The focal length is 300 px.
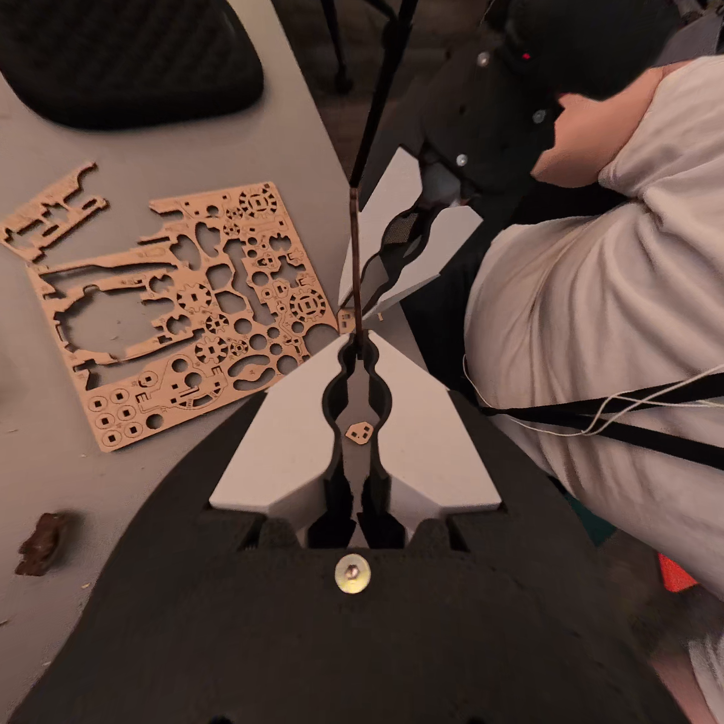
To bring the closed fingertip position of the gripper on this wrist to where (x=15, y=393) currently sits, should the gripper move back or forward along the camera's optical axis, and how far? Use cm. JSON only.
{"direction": "forward", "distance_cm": 3.7}

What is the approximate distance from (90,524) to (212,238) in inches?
8.40

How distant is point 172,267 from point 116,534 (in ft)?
0.609

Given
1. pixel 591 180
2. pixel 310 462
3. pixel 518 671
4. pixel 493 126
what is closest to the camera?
pixel 518 671

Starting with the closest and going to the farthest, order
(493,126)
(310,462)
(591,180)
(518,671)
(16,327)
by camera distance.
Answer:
(518,671), (310,462), (493,126), (16,327), (591,180)

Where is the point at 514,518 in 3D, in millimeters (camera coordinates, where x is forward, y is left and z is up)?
(62, -31, -32)

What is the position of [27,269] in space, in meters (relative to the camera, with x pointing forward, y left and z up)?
(0.197, 0.217, 0.060)

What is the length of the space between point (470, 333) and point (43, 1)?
478 millimetres

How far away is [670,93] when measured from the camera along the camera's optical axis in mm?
271

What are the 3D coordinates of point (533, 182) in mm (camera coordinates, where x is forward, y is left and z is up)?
(178, -101, 105)

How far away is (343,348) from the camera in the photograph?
0.119 m

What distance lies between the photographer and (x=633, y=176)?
0.306 m

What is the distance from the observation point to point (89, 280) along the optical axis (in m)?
0.213

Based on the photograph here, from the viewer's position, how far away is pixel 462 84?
15.7cm

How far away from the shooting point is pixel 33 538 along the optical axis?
169 millimetres

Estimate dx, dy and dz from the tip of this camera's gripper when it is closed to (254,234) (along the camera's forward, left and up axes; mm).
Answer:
(99, 89, 91)

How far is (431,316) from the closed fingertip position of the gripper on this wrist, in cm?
31.3

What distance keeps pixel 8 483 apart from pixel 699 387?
45.7 cm

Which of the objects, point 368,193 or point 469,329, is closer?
point 368,193

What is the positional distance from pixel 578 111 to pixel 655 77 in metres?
0.065

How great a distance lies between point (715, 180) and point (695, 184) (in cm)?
1.3

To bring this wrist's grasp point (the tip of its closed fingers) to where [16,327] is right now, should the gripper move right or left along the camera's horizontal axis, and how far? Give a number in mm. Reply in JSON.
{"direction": "left", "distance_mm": 222}

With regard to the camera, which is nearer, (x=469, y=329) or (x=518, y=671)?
(x=518, y=671)

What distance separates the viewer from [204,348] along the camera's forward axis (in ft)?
0.735

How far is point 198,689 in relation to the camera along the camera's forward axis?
0.039 metres

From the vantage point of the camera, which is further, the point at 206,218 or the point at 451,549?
the point at 206,218

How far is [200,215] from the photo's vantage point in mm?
242
